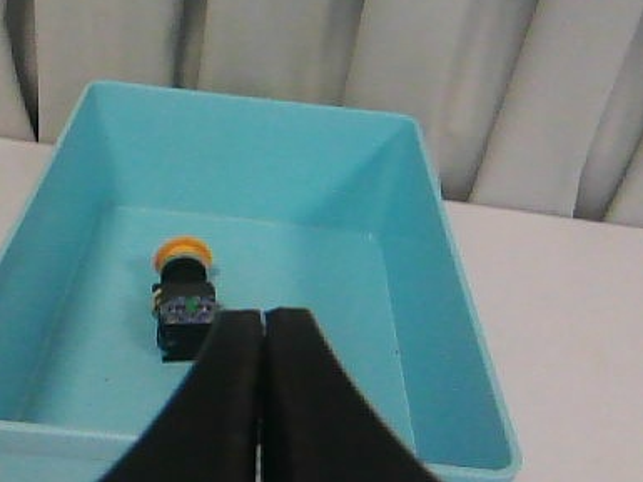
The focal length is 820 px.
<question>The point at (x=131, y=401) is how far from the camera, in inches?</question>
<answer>18.1</answer>
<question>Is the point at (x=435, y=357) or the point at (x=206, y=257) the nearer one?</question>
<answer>point at (x=435, y=357)</answer>
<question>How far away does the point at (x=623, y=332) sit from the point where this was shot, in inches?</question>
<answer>23.5</answer>
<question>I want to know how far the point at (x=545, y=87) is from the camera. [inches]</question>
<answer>24.7</answer>
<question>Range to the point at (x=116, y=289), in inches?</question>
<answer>21.0</answer>
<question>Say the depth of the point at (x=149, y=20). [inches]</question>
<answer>23.0</answer>
